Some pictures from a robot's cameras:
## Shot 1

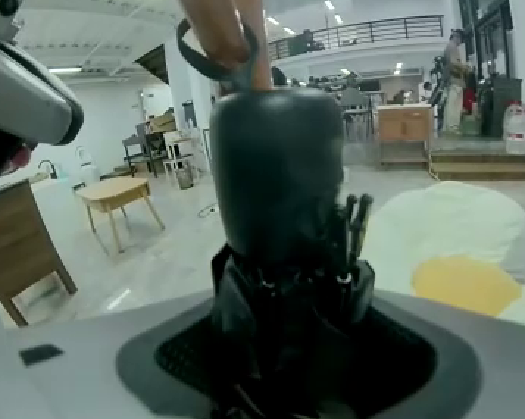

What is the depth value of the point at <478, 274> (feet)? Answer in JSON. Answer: {"answer_ft": 2}
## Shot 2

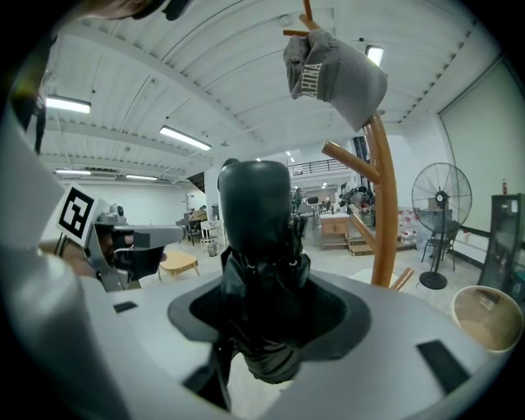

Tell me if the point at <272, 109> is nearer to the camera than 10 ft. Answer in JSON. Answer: {"answer": true}
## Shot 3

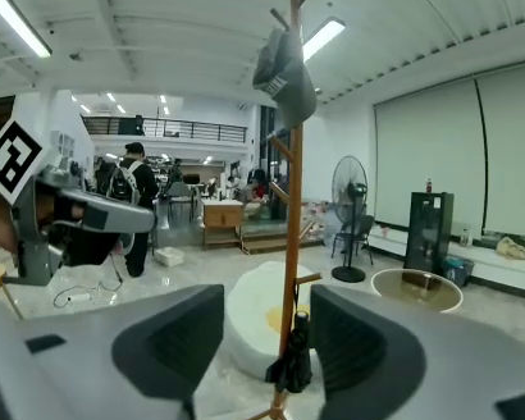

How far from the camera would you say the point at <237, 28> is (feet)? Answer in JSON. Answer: {"answer_ft": 5}
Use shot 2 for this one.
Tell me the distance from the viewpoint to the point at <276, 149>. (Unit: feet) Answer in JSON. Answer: {"answer_ft": 10}
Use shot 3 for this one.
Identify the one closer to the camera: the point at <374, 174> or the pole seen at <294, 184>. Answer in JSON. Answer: {"answer": "pole seen at <294, 184>"}
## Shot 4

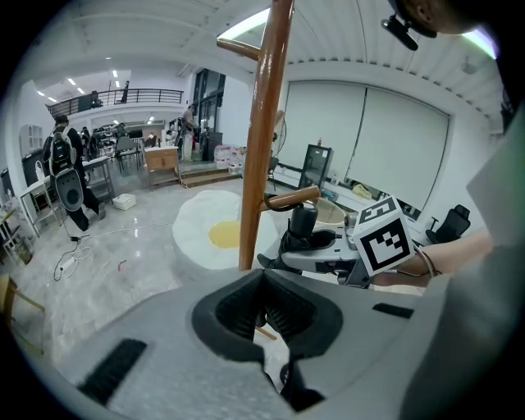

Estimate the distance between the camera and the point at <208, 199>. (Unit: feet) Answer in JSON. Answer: {"answer_ft": 4}
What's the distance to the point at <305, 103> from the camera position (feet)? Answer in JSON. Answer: {"answer_ft": 7}
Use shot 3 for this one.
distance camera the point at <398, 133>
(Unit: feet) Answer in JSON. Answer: {"answer_ft": 8}
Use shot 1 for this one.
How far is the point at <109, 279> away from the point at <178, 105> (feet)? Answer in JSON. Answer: {"answer_ft": 12}
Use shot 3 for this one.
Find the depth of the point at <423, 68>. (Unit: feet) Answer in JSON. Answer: {"answer_ft": 6}
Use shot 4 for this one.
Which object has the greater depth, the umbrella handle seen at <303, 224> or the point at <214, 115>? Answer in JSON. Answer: {"answer": "point at <214, 115>"}
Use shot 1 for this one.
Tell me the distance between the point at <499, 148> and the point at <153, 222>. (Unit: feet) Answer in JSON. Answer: {"answer_ft": 13}
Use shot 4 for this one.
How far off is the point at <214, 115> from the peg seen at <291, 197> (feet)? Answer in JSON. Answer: {"answer_ft": 19}
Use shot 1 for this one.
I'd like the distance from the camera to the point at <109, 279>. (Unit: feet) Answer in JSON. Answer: {"answer_ft": 5}
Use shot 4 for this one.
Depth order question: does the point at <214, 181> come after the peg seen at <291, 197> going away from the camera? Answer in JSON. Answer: {"answer": true}
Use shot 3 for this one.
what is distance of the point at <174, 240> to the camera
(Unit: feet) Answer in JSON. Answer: {"answer_ft": 10}
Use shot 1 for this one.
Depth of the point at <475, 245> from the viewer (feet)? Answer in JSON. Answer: {"answer_ft": 2}
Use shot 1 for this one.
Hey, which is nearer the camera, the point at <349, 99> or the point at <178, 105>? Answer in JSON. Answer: {"answer": "point at <349, 99>"}
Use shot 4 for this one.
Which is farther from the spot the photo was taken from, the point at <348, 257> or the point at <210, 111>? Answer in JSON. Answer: {"answer": "point at <210, 111>"}
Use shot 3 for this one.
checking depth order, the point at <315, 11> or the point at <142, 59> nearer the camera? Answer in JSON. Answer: {"answer": "point at <315, 11>"}
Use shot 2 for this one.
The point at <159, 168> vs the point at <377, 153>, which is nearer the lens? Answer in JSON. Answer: {"answer": "point at <377, 153>"}
